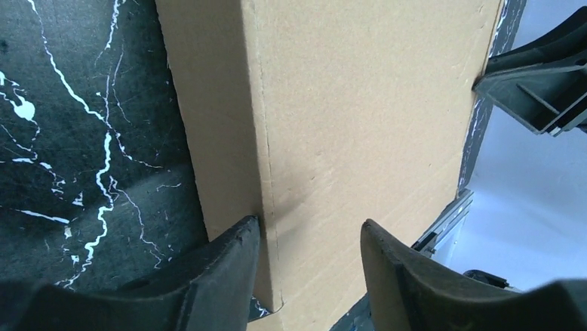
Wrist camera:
**Is the gripper pointing at the cardboard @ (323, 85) tightly enough, meaning within 3 centimeters? Yes or no?**
No

**Quick check: fingertips to the cardboard, along the approach axis, how far? Round it.**
Approx. 4 centimeters

